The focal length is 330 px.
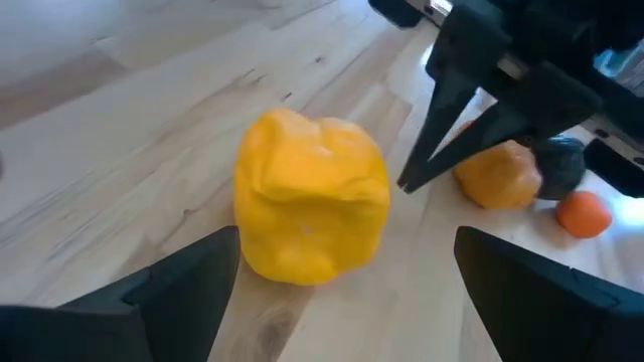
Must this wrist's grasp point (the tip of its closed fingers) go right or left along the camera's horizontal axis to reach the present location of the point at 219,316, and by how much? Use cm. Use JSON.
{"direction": "left", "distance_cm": 3.9}

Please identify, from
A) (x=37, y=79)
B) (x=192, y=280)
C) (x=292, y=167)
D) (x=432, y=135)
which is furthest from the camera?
(x=37, y=79)

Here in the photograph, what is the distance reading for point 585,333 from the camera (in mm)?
61

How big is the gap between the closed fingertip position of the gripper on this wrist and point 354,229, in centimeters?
3.5

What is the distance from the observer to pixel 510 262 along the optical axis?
80 millimetres

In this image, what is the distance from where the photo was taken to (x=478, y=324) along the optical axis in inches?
7.83

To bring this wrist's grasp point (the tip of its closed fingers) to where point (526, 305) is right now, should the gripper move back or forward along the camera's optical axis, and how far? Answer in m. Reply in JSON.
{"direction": "back", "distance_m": 0.035}

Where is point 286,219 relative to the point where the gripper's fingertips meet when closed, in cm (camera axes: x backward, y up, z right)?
(-2.5, 0.5, -2.6)

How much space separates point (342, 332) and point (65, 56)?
0.237 meters

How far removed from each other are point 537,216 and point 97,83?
1.191 feet

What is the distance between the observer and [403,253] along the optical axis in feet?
0.690

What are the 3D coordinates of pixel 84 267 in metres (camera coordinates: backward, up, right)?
(-0.139, -0.036, -0.103)

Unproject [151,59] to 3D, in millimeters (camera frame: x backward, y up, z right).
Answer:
(-232, 90, -124)

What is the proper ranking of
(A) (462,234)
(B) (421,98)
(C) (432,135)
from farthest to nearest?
(B) (421,98)
(C) (432,135)
(A) (462,234)

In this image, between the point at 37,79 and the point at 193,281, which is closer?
the point at 193,281

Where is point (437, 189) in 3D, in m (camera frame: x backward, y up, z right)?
(-0.264, -0.004, 0.092)

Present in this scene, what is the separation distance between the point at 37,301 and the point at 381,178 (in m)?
0.147

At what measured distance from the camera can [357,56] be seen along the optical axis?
1.164ft

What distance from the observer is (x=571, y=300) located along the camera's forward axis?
0.063 metres

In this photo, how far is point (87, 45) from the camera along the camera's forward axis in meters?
0.218

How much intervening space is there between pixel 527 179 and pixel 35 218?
0.293 m

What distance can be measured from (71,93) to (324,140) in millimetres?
161

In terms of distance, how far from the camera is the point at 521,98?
0.453 feet

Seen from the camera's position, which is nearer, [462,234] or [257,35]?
[462,234]

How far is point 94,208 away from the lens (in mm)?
156

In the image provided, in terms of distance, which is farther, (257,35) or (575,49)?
(257,35)

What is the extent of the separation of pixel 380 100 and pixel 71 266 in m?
0.270
